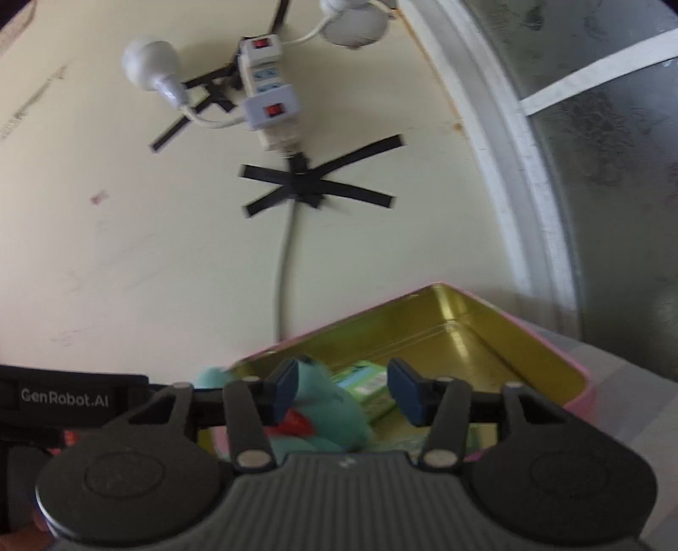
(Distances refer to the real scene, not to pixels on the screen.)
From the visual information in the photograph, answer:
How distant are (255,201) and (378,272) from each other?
0.623 feet

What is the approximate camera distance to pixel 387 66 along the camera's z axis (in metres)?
0.38

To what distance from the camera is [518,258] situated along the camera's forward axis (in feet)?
1.37

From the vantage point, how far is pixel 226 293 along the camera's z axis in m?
0.41

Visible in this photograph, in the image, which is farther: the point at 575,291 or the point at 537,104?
the point at 575,291

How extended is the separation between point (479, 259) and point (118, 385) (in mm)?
452

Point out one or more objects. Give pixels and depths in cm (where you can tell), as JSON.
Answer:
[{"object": "plush", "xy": [334, 407]}, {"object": "tin", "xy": [487, 321]}, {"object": "power strip", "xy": [266, 93], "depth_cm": 31.0}]

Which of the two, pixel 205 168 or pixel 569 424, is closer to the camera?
pixel 569 424

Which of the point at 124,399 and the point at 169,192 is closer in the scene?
the point at 124,399

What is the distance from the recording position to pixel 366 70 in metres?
0.38

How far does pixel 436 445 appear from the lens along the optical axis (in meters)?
0.06

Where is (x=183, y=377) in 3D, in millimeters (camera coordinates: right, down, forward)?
(-248, 126, 428)

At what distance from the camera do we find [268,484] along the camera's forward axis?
5.0 centimetres

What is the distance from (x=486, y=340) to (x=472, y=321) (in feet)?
0.11

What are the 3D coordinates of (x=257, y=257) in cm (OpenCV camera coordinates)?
(-11.8, -4.8, 40.9)

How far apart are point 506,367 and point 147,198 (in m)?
0.49

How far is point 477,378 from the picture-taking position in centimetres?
27.3

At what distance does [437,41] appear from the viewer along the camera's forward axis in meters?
0.33
